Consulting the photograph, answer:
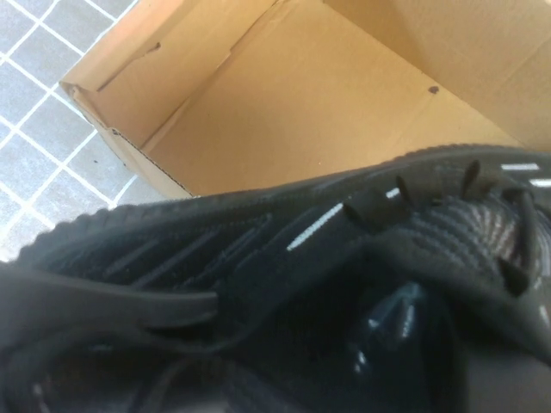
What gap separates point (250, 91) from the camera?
40.1cm

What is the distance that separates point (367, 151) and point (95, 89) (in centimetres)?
20.2

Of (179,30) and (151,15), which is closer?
(151,15)

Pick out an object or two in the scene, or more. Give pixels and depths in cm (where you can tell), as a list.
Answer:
- shoe (258, 258)
- box floor (301, 103): 39.9 cm

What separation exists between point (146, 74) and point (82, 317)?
24.2cm

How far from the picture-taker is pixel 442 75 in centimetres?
39.5

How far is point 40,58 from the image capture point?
1.345 feet

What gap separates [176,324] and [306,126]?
1.000 feet

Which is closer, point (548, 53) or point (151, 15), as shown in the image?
point (151, 15)

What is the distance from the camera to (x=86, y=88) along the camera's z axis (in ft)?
0.895

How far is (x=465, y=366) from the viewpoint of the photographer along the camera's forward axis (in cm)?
7.7

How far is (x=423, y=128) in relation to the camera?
0.394m

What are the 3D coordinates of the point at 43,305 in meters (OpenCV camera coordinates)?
(-0.042, 0.017, 0.097)

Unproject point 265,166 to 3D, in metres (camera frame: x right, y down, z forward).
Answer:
(-0.002, -0.035, 0.389)

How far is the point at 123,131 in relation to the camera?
0.343m

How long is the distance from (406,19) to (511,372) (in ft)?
1.131

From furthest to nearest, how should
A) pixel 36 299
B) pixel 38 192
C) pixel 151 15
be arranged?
1. pixel 38 192
2. pixel 151 15
3. pixel 36 299

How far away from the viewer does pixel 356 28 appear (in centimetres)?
41.6
